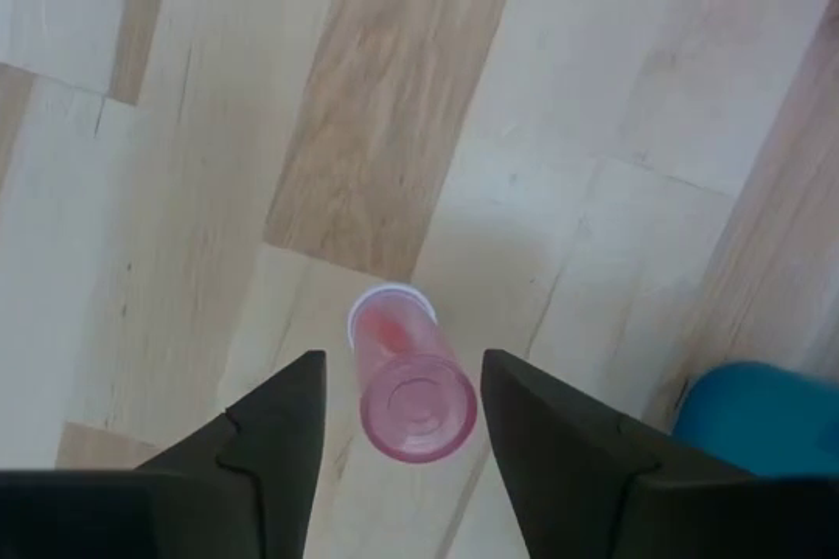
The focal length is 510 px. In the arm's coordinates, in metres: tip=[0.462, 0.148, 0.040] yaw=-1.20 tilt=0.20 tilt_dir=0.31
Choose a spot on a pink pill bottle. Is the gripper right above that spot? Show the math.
Pink pill bottle: at (412, 395)
Going straight down, the gripper lands at: (408, 369)
Offset right in the picture ≈ -0.002 m
Offset up in the picture ≈ 0.001 m
Picture right, in the arm's axes = (cos(yaw), sin(yaw)) = (cos(-1.20), sin(-1.20)) = (0.362, -0.932)
Picture up, in the arm's axes = (-sin(yaw), cos(yaw)) = (0.932, 0.362)
Move = offset right × picture right + offset up × picture up = -0.002 × (0.362, -0.932) + 0.001 × (0.932, 0.362) = (0.000, 0.002) m
Target = tip + move = (0.462, 0.148) + (0.000, 0.002) = (0.462, 0.150) m
Length of the move = √(0.000² + 0.002²) = 0.002 m
Lined up (within 0.02 m)? 0.002 < 0.02, so yes
